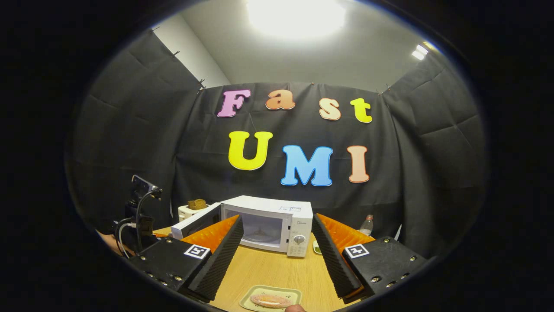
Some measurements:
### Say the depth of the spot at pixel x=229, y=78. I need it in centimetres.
229.5 cm

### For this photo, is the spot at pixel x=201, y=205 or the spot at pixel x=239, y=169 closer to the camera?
the spot at pixel x=201, y=205

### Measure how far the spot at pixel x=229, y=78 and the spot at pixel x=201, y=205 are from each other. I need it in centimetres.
283.2 cm

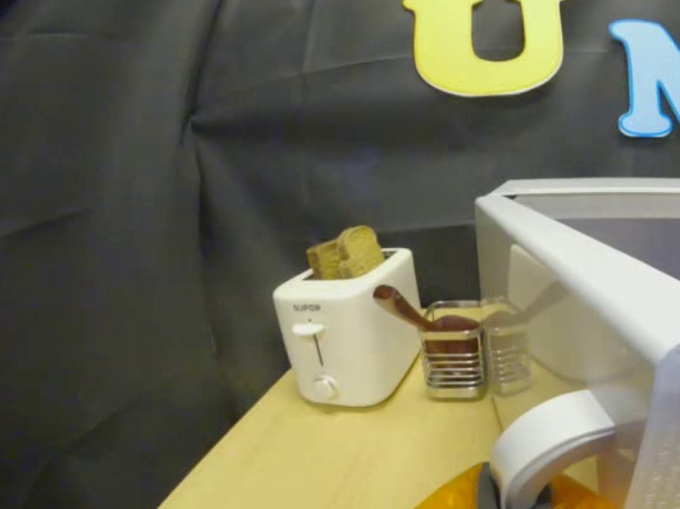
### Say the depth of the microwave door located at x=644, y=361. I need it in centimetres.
7.0 cm

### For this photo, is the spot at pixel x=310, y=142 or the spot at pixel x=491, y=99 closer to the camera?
the spot at pixel x=491, y=99

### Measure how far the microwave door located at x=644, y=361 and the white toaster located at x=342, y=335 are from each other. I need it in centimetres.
40.4 cm

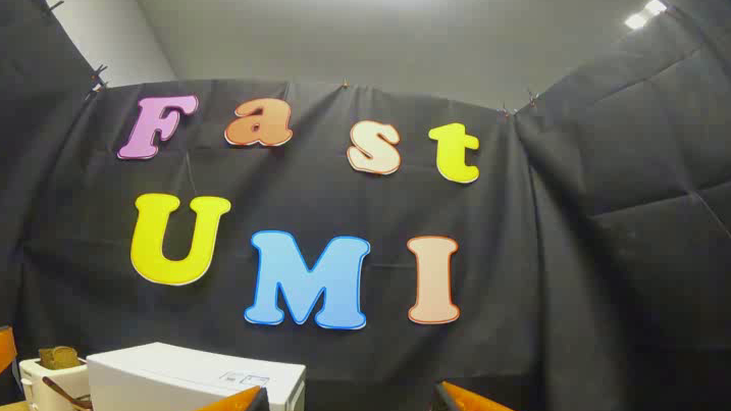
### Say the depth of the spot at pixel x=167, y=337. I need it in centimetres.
75.3 cm

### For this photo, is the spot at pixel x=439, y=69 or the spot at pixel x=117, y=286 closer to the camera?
the spot at pixel x=117, y=286

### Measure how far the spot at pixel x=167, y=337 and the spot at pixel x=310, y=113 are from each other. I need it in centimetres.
97.2 cm

